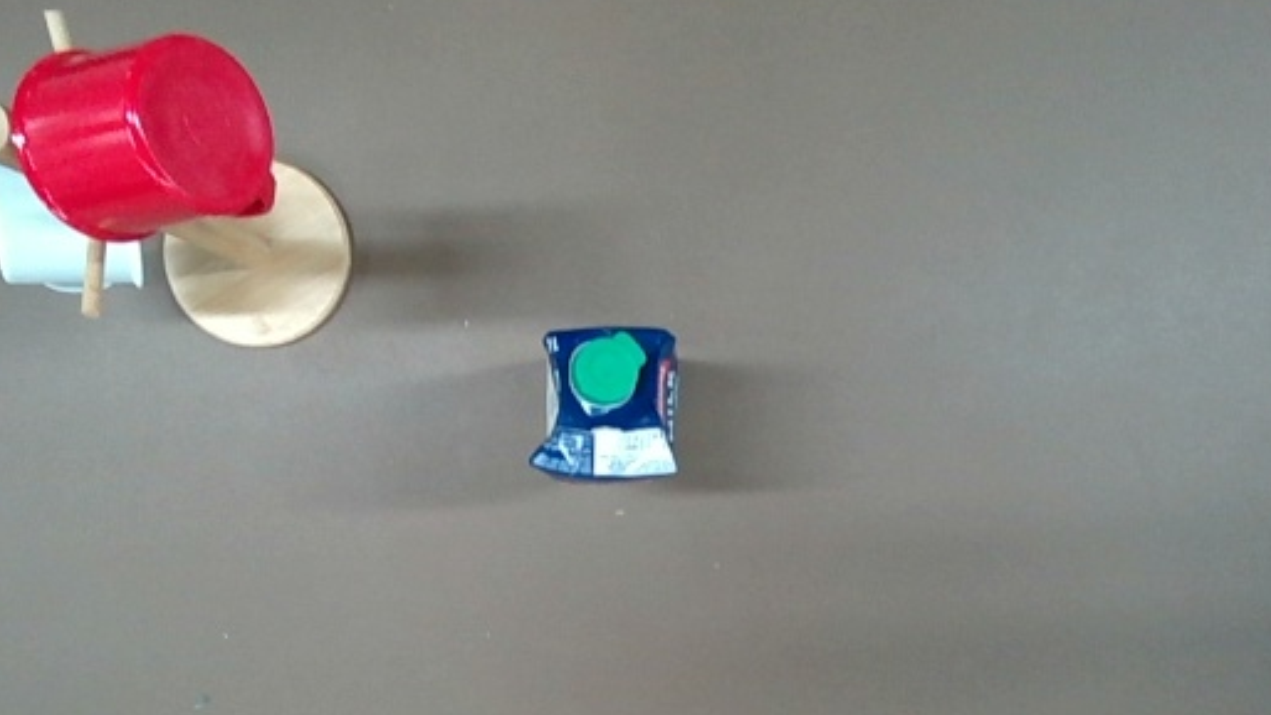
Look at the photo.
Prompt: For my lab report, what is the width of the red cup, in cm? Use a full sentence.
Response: The red cup measures 6.7cm across.

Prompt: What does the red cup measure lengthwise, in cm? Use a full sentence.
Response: The longest side of the red cup is approximately 9.6cm.

